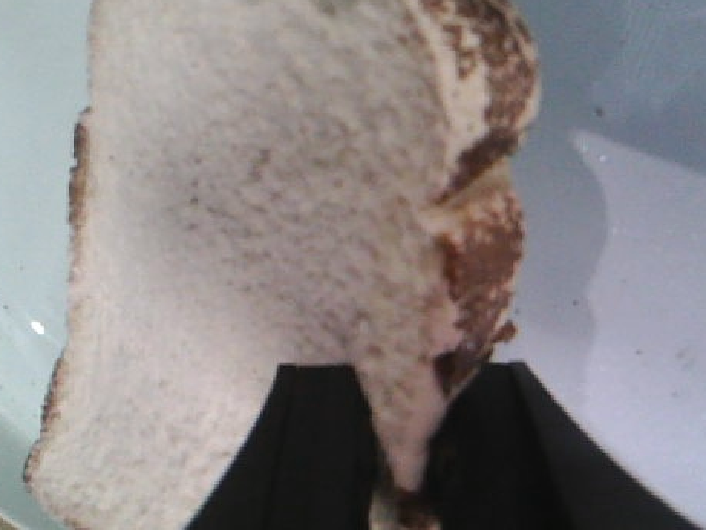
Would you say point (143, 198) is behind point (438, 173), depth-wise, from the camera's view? Yes
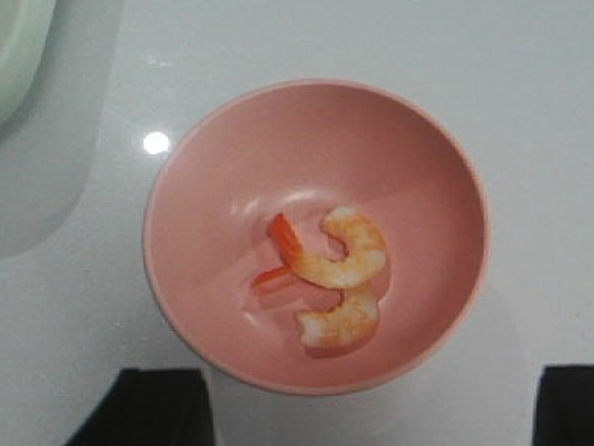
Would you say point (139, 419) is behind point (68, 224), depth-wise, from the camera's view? No
